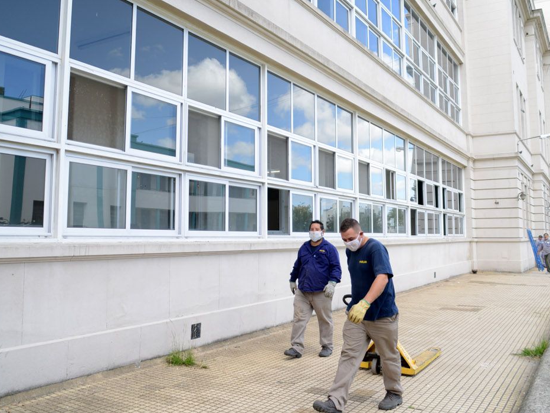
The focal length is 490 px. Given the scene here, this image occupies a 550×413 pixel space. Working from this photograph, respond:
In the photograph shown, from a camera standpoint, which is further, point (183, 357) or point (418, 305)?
point (418, 305)

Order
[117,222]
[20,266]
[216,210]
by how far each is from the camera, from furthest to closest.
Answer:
[216,210]
[117,222]
[20,266]

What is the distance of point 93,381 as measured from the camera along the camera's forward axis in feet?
18.1

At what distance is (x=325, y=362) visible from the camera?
664cm

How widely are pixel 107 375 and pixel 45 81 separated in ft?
11.5

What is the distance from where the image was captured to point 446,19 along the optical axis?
21156 mm

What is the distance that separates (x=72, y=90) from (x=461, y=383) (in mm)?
5845

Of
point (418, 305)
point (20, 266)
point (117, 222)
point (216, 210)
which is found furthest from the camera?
point (418, 305)

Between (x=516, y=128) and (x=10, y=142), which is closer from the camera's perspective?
(x=10, y=142)

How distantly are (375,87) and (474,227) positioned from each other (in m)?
12.7

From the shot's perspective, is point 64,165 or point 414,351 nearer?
point 64,165

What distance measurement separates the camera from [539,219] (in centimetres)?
3046

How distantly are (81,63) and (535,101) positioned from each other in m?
30.6

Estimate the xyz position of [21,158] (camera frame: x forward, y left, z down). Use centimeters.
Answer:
(538, 281, -53)

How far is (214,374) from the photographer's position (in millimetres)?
5964

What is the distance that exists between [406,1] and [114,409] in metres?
16.7

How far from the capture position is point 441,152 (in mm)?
19772

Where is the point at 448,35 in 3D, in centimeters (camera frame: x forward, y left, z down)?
(2102, -747, -738)

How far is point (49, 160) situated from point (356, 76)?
9.08 m

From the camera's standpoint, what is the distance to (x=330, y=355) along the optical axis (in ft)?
23.1

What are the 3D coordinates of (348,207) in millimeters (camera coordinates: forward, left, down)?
(12418, -1874, 30)

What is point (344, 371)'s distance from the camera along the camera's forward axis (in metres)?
4.62

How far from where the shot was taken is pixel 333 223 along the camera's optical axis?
11.6 meters
